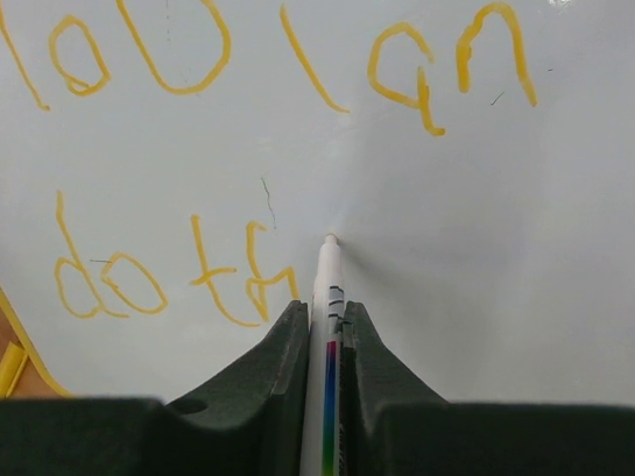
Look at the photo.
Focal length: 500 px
From the viewpoint of this photo, the spot at pixel (478, 205) is 169 mm away.
From the viewpoint of this photo, the spot at pixel (438, 307) is 198 mm away.
From the viewpoint of this photo, the spot at pixel (474, 176) is 163 mm away.
From the viewpoint of this photo, the spot at pixel (43, 383) is 347 mm away.
From the viewpoint of this photo, the spot at pixel (456, 44) is 144 mm away.
From the viewpoint of this photo, the spot at pixel (557, 313) is 185 mm away.
